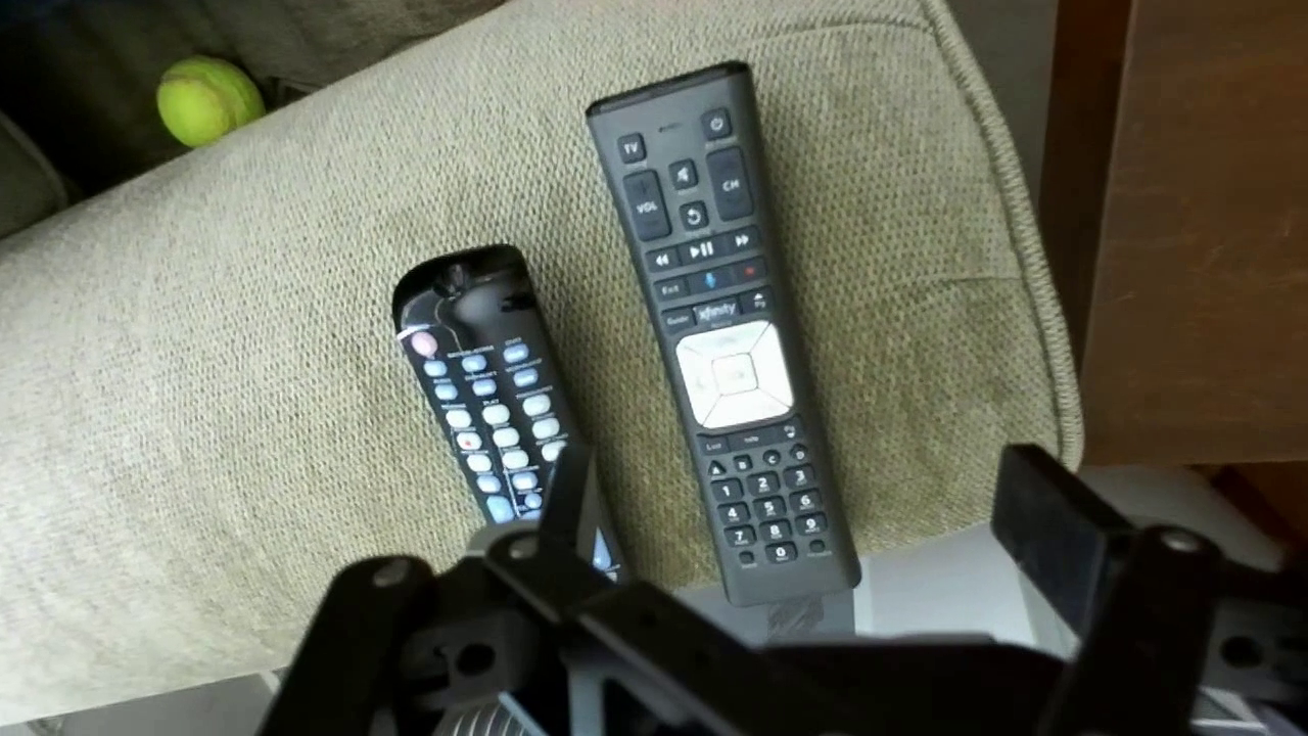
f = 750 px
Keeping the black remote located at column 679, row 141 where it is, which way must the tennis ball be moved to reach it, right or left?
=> right
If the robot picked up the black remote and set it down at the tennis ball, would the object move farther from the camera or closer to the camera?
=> farther
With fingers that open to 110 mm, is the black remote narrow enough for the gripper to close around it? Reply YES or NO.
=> YES
